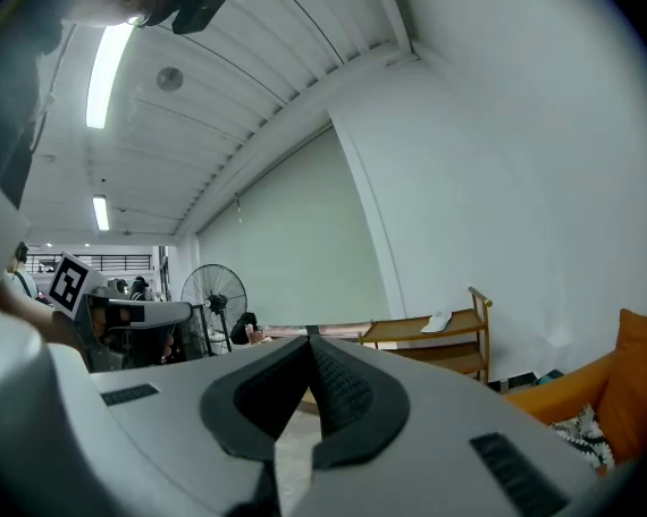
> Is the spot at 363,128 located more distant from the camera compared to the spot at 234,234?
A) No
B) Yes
A) No
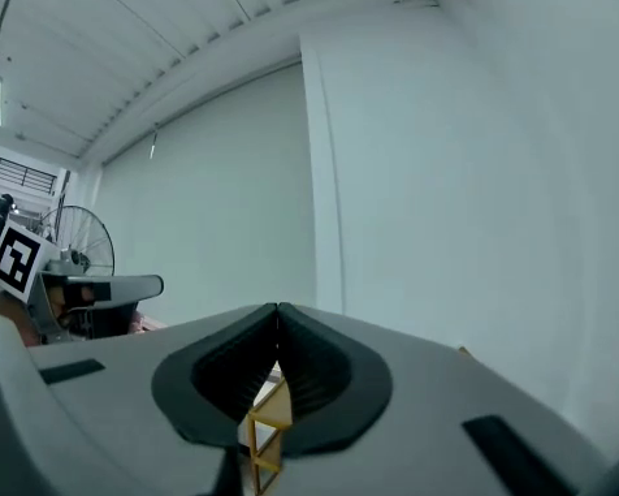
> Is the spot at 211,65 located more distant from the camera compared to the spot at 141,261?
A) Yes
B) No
B) No
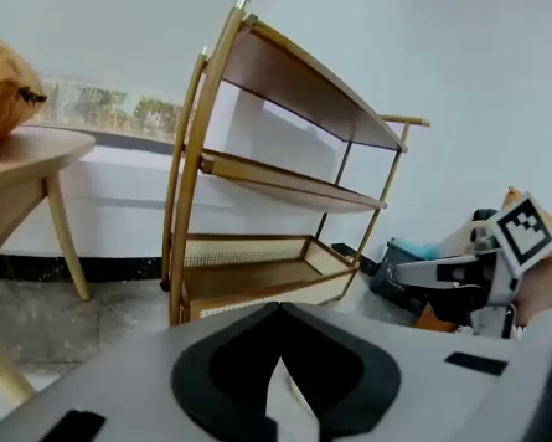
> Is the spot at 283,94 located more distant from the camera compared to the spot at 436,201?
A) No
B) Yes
A) No
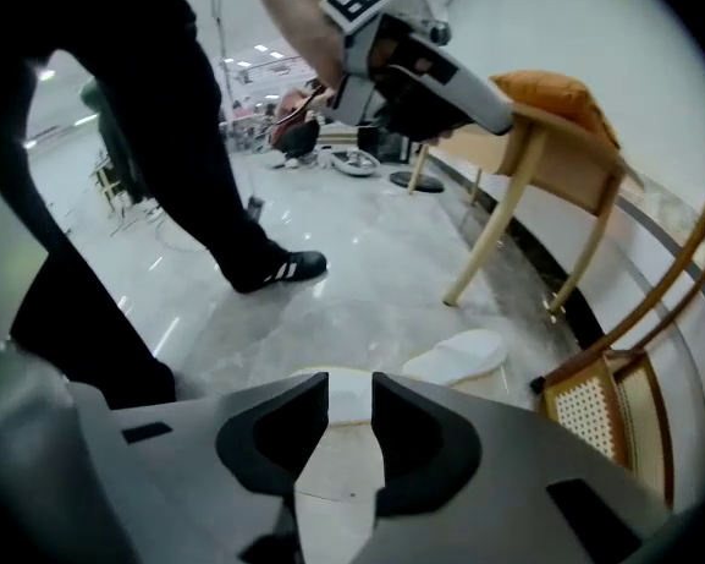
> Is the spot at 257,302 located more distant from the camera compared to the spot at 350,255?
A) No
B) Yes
A) No
